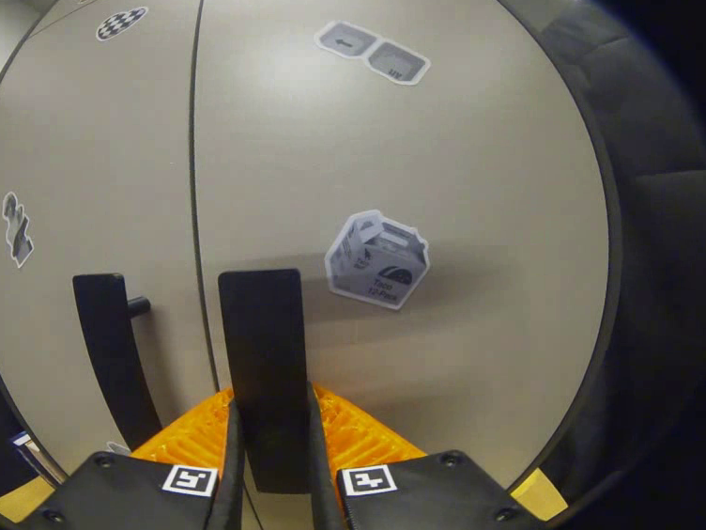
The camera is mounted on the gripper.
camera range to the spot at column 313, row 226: 13.5 centimetres.
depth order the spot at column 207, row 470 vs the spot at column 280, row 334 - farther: The spot at column 280, row 334.
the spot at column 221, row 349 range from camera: 13.5 centimetres.
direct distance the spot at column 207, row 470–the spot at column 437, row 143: 17.7 centimetres.
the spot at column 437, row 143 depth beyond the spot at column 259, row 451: 2.8 centimetres.
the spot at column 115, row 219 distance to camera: 12.2 centimetres.
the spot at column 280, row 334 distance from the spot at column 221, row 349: 5.1 centimetres.
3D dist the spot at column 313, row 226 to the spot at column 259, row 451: 12.3 centimetres.
